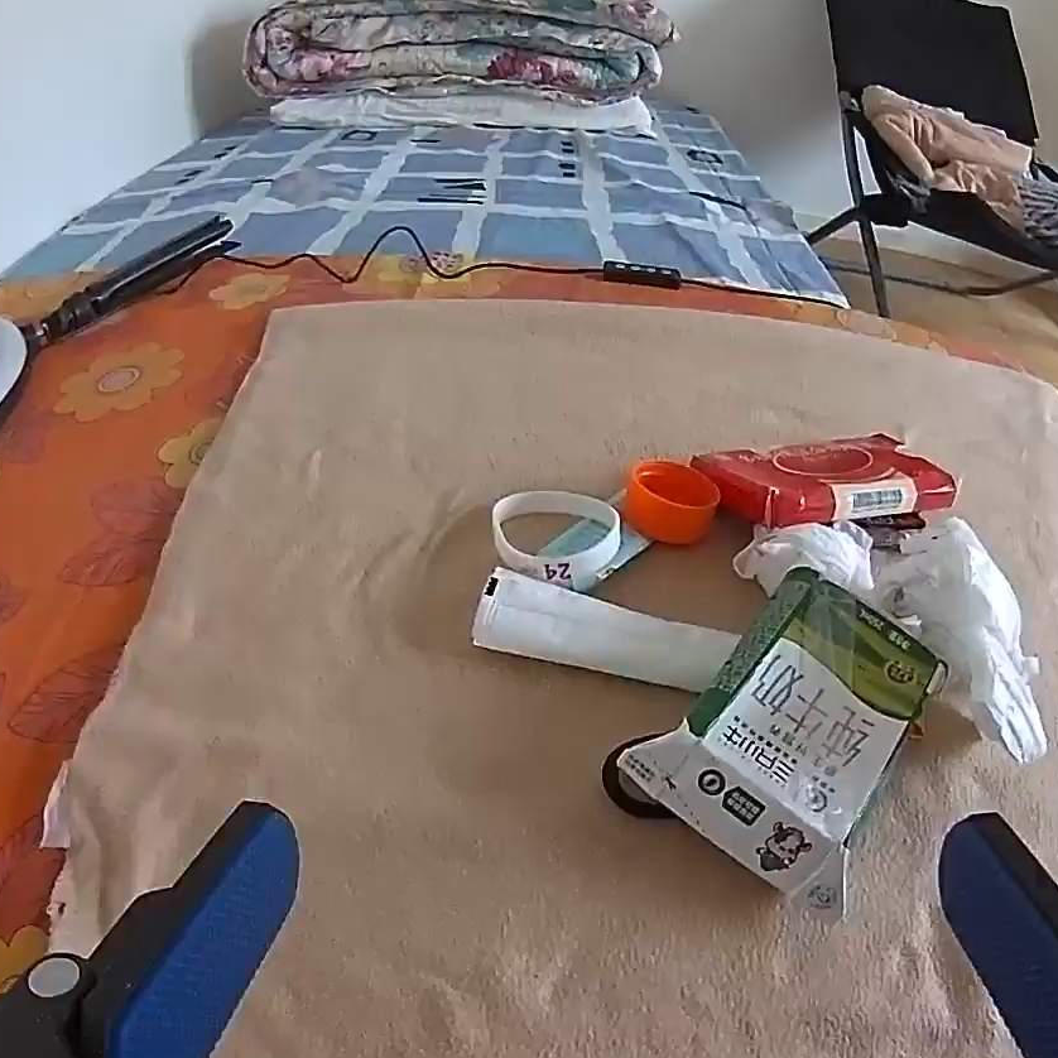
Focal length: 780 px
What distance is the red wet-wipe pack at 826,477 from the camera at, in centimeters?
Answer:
about 38.9cm
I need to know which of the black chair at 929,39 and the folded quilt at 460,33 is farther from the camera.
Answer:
the black chair
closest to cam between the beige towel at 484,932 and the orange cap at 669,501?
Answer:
the beige towel
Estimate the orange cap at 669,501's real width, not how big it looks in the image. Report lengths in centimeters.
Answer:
about 4.7cm
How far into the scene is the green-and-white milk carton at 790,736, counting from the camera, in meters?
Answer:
about 0.277m
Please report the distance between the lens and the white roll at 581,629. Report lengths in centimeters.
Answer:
about 32.6cm
